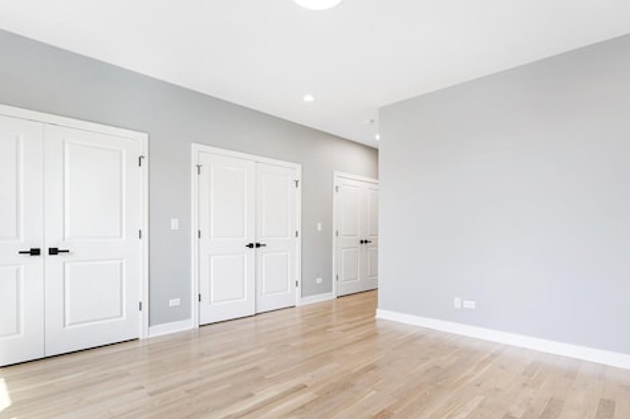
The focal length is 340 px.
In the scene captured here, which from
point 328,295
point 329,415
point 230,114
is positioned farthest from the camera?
point 328,295

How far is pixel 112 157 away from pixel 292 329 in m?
2.65

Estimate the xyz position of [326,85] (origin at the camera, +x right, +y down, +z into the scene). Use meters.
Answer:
(0.15, -1.41, 4.02)

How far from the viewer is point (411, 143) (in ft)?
14.0

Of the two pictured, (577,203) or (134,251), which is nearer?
(577,203)

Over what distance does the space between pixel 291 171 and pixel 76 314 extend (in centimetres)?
316

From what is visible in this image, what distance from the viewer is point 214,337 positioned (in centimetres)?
367

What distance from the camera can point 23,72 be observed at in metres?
3.18

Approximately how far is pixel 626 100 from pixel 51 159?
16.7 feet

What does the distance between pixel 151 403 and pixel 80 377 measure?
894 millimetres

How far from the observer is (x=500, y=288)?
3390 millimetres

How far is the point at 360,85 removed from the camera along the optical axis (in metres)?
3.99

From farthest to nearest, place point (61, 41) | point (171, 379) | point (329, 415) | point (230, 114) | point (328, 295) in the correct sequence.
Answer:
point (328, 295) > point (230, 114) > point (61, 41) > point (171, 379) > point (329, 415)

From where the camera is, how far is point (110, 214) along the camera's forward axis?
356 centimetres

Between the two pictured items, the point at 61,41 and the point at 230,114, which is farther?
the point at 230,114

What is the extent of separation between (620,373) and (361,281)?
13.2 ft

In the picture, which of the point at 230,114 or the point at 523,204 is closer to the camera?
the point at 523,204

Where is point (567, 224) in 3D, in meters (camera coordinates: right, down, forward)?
(2.35, 0.15, 3.03)

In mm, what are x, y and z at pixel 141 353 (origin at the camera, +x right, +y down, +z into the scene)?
(-1637, 1378, 3214)

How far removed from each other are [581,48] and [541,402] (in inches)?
120

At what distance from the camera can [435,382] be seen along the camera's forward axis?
7.97 ft

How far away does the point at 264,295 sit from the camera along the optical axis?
15.8 feet

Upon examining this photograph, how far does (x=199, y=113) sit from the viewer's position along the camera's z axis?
14.1ft
